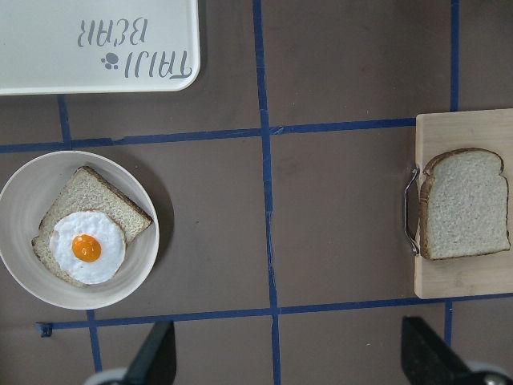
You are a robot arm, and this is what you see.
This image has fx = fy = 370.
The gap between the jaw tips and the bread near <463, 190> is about 38 centimetres.
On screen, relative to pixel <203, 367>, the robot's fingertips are higher.
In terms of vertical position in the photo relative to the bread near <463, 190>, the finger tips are further down.
